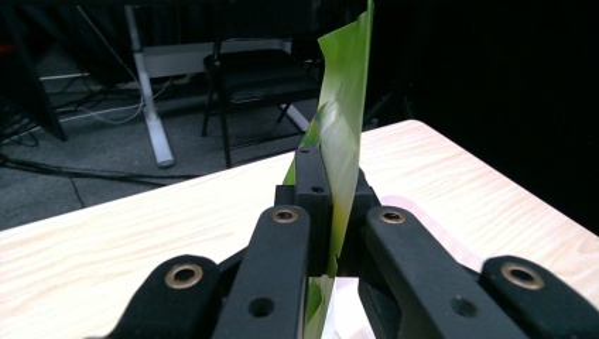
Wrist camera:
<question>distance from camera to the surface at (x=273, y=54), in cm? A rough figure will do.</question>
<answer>Depth: 138 cm.</answer>
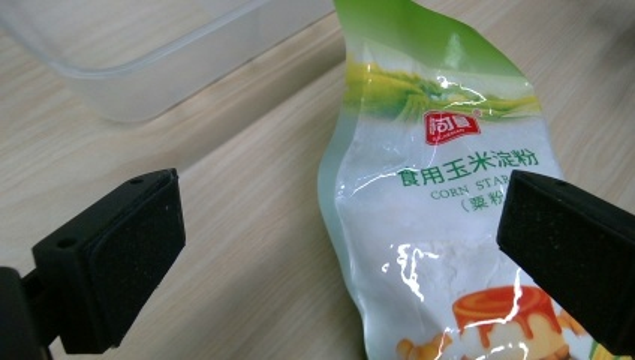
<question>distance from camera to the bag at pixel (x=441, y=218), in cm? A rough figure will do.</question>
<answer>Depth: 15 cm.</answer>
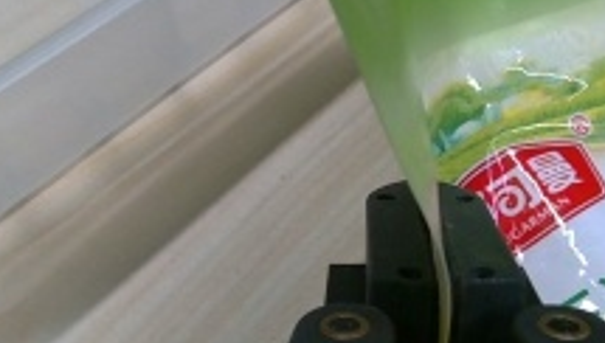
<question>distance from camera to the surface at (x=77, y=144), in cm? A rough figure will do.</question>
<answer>Depth: 15 cm.</answer>
